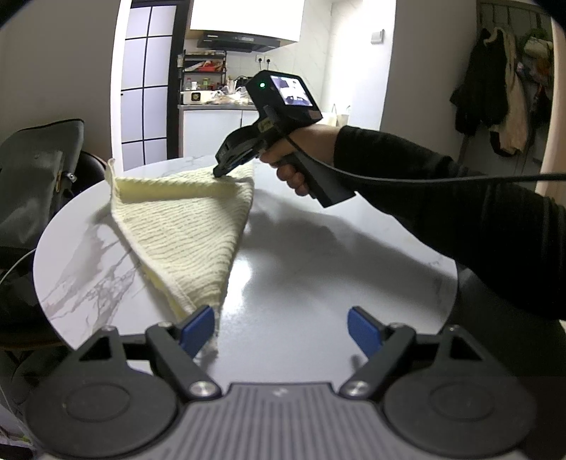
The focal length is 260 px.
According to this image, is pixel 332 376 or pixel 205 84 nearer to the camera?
pixel 332 376

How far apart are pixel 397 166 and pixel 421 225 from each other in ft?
0.212

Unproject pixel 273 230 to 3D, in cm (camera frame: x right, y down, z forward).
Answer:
(-0.7, -2.1, 28.5)

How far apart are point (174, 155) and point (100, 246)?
2481 mm

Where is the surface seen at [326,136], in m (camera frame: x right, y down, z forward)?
(0.051, -0.126, 0.269)

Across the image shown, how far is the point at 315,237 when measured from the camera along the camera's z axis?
283mm

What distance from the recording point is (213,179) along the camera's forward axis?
0.370m

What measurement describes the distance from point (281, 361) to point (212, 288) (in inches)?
2.94

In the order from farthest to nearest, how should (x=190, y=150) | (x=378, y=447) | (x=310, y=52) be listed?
(x=310, y=52)
(x=190, y=150)
(x=378, y=447)

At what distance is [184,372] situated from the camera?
0.067 m

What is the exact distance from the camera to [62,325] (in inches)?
5.34

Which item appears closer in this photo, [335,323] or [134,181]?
[335,323]

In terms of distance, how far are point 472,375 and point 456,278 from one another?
235 mm

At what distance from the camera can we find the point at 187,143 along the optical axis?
189.8 centimetres

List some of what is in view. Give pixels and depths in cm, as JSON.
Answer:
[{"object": "round white marble tabletop", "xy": [318, 255], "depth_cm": 25.4}, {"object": "wall", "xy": [430, 82], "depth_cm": 109.0}]

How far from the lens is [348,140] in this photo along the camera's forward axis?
25.5cm

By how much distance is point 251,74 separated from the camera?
2183mm

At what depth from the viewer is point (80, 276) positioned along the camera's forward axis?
0.599 ft
